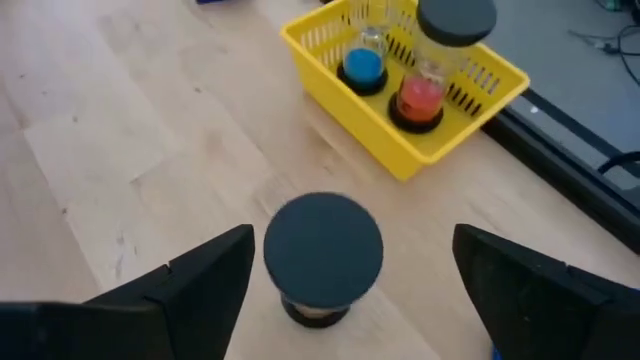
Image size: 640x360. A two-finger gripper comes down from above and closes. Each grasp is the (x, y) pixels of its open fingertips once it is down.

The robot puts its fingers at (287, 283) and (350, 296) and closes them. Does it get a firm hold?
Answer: No

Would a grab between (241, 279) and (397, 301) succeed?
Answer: Yes

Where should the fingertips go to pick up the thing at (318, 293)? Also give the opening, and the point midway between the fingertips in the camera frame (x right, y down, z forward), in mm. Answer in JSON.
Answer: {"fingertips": [[250, 254], [394, 274]], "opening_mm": 66, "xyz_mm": [0, 38, 147]}

